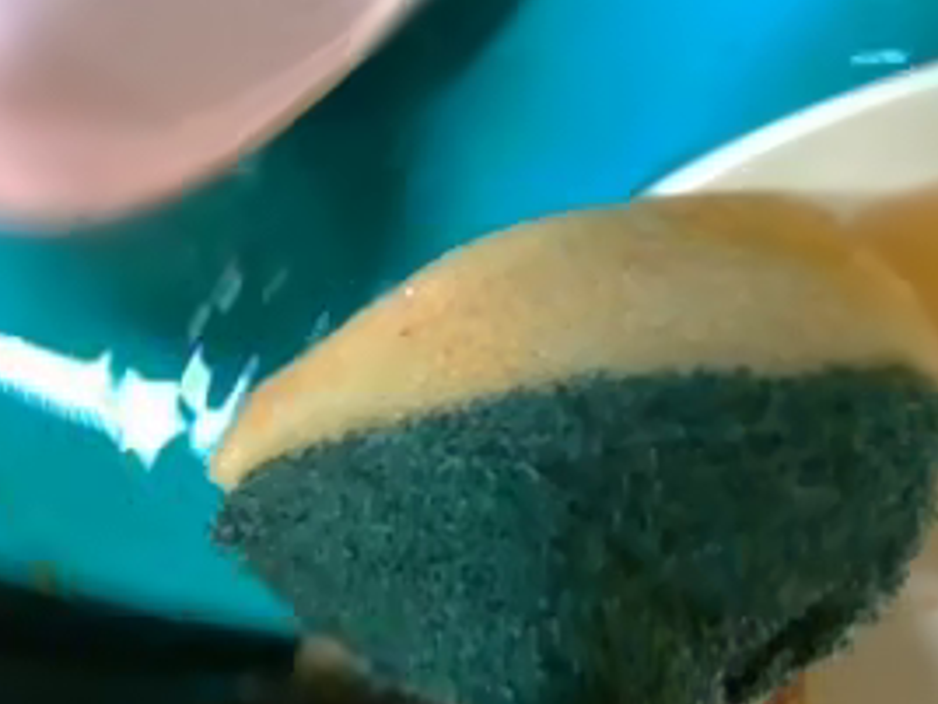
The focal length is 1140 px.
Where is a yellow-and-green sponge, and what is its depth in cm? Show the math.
Location: (631, 471)
Endpoints: (436, 703), (919, 309)
Apparent size = sqrt((919 - 436)^2 + (703 - 309)^2) = 623 px
Actual size: about 4.1 cm
Depth = focal length * actual size / apparent size = 1140 * 4.1 / 623 = 7.5 cm
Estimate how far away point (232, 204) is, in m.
0.150
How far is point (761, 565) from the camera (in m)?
0.070
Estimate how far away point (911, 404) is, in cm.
7.1
